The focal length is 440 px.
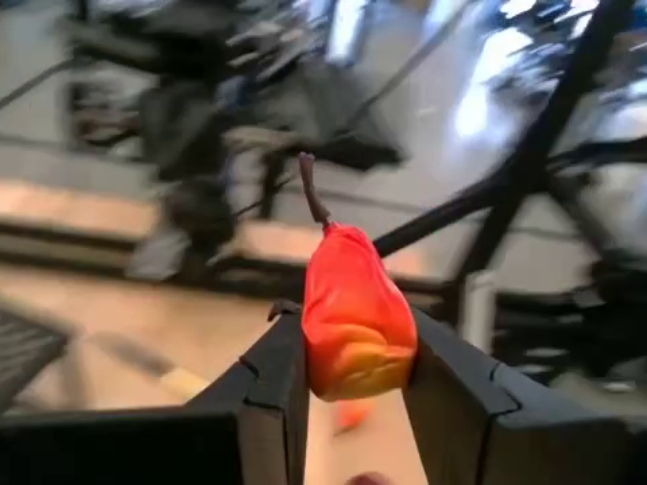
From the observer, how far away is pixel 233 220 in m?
0.54

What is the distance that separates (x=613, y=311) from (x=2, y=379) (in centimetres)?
74.1

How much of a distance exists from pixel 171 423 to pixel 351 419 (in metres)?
0.47

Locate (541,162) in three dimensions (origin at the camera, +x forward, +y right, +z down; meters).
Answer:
(0.502, 0.248, -0.092)

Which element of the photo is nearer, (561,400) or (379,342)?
(561,400)

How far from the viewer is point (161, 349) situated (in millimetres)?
496

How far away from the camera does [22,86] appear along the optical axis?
2.78 meters

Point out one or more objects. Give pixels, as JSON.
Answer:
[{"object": "dark stem", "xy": [309, 191]}]

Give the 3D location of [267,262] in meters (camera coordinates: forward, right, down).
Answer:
(0.626, -0.081, 0.028)

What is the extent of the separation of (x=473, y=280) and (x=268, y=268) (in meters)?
0.28

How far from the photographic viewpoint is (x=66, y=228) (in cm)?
60.9

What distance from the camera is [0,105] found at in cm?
255.3

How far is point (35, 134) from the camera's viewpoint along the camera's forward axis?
239.0 cm

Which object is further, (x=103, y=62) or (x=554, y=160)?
(x=554, y=160)

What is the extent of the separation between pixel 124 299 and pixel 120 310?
19 millimetres

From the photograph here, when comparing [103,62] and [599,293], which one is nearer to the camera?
[103,62]

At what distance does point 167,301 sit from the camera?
55.4cm

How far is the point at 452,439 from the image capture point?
0.234 feet
